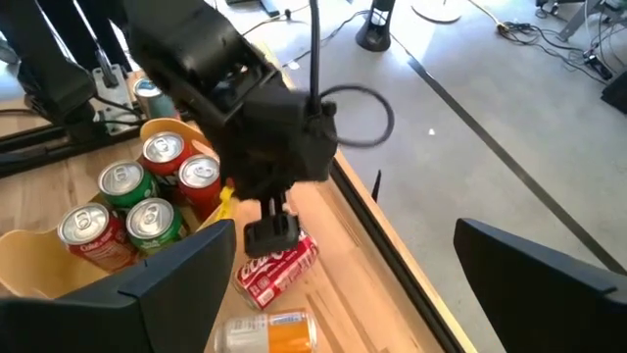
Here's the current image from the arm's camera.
- From the viewpoint of this shot, is point column 359, row 45 under 1m away?
- No
- What's the z-distance of point column 292, row 30 from the camera?
- 2.27m
- Give me the difference in range between point column 549, row 178 and point column 317, row 328, the first being farther.
- 1.28m
